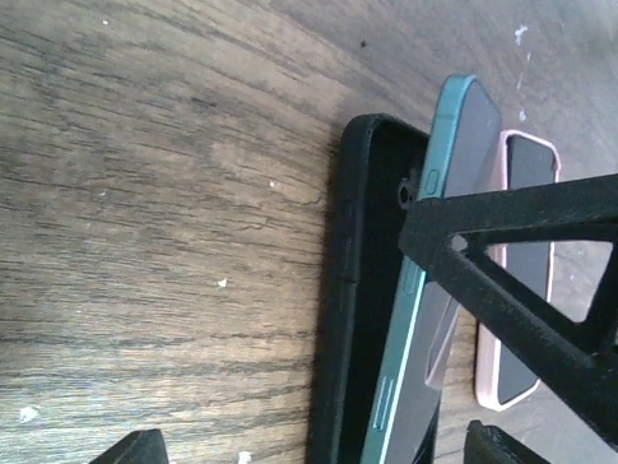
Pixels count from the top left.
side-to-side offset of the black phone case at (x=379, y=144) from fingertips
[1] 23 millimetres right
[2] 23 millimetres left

[1]

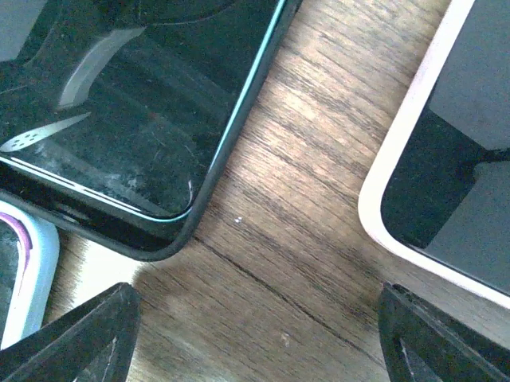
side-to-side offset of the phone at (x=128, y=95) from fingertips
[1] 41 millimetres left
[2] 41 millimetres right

[1]

